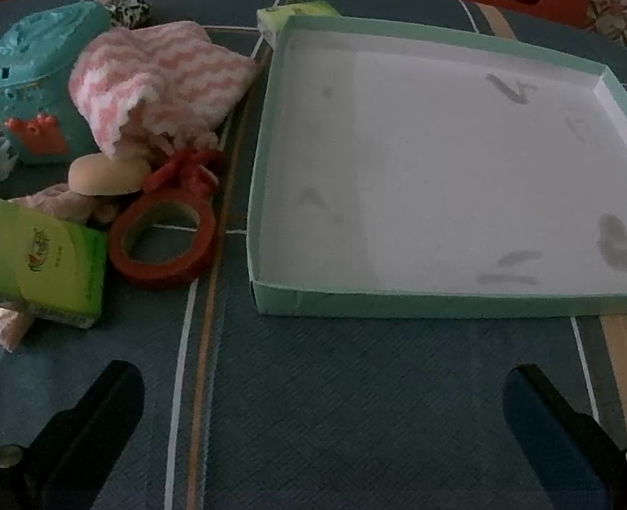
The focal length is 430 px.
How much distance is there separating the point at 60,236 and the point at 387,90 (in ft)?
0.753

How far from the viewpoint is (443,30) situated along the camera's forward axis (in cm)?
29.0

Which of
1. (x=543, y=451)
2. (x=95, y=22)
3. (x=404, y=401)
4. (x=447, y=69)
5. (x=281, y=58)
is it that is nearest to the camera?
(x=543, y=451)

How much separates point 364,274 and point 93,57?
0.595 ft

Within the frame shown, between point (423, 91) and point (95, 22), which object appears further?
point (423, 91)

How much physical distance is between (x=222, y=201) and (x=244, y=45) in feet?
0.549

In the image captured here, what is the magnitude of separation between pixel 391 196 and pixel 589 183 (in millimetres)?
149

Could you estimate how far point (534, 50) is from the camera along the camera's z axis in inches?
11.77

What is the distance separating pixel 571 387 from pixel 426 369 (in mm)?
79

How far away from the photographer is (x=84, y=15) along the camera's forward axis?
0.198m

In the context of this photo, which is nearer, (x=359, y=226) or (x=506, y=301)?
(x=506, y=301)

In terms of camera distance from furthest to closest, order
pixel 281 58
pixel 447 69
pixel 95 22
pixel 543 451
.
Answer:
1. pixel 447 69
2. pixel 281 58
3. pixel 95 22
4. pixel 543 451

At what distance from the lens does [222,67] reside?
0.863 ft

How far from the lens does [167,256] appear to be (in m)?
0.213

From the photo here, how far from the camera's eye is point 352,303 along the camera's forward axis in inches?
7.24

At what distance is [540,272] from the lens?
0.214 m

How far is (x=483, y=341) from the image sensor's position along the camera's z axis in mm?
194

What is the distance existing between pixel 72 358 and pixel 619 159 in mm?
383

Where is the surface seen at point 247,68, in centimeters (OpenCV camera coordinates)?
(-4.5, -12.6, 27.3)

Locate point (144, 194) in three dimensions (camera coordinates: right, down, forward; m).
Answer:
(-0.094, -0.033, 0.226)

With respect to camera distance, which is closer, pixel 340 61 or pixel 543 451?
pixel 543 451

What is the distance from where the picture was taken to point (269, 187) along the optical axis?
0.236 meters

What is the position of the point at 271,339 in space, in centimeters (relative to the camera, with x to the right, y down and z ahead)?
(-1.9, 3.8, 19.1)
